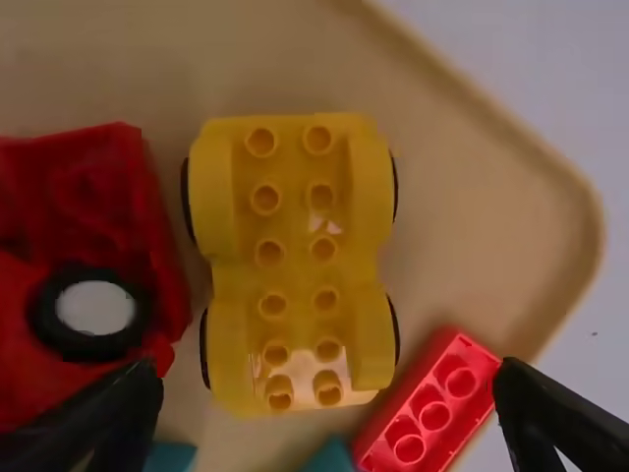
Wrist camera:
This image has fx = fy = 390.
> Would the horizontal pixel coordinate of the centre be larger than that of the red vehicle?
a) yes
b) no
a
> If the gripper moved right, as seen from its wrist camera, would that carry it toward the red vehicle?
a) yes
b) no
b
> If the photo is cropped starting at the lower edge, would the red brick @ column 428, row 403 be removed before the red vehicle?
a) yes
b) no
a
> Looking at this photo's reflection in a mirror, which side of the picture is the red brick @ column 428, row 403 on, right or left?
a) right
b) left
b
